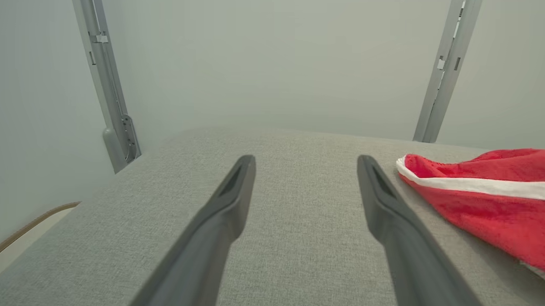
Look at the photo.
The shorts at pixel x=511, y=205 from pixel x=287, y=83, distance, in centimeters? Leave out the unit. 63.3
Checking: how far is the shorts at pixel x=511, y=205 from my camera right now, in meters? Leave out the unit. 0.236
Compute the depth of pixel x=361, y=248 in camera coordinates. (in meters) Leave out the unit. 0.255
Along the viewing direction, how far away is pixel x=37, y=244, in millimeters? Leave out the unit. 290
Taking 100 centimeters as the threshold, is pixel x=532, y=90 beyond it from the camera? No.
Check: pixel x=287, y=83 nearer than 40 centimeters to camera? No.
